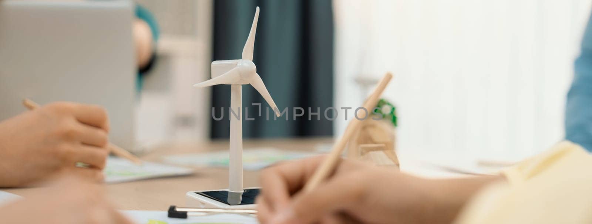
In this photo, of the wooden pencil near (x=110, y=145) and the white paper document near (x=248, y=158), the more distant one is the white paper document.
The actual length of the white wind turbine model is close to 9 in.
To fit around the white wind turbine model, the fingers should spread 4 in.
